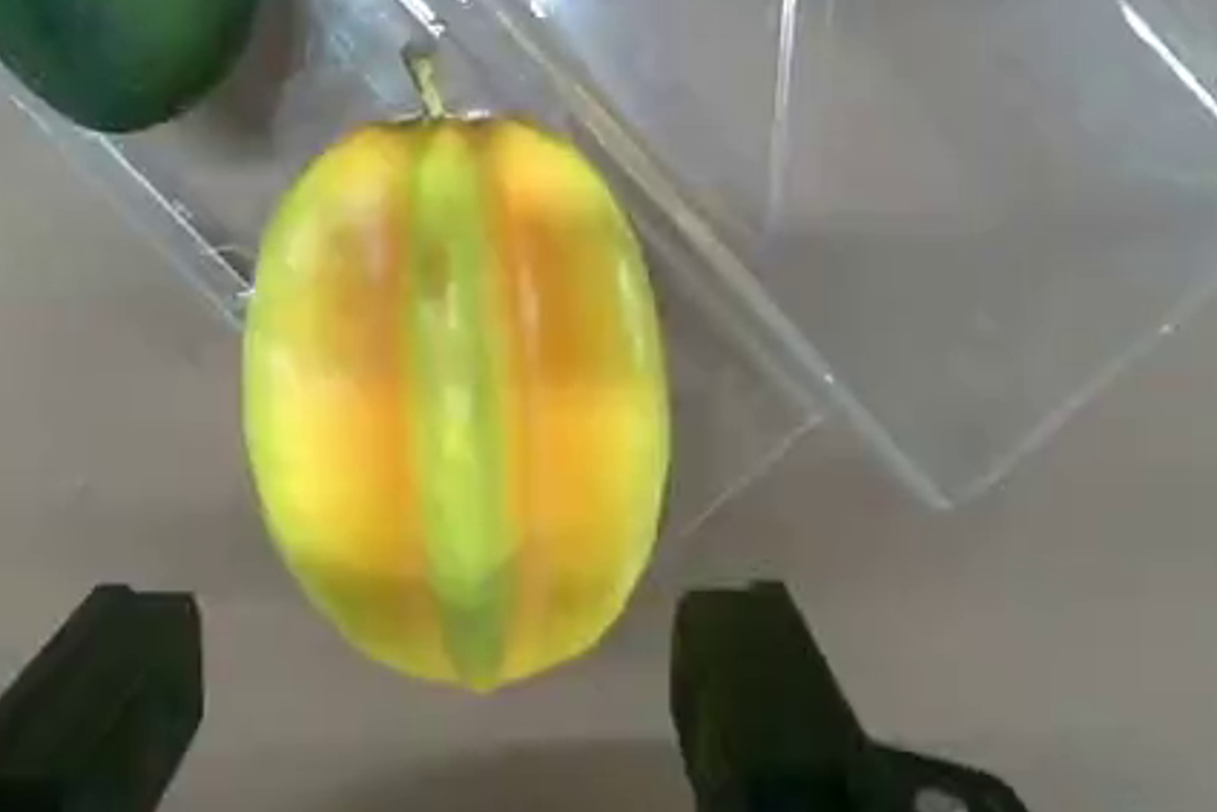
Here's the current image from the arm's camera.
To pick up the ridged yellow-orange star fruit, how wide is it across? Tell me briefly.
Something like 3 inches.
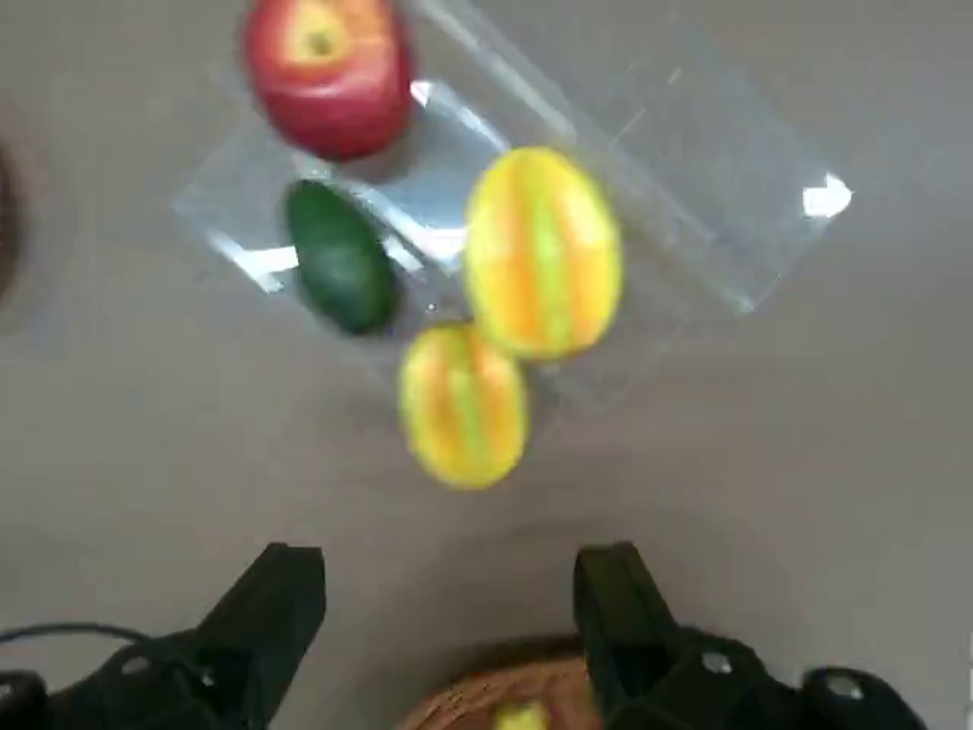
To pick up the green fruit, how wide is it across? Tell me briefly.
Something like 2 inches.
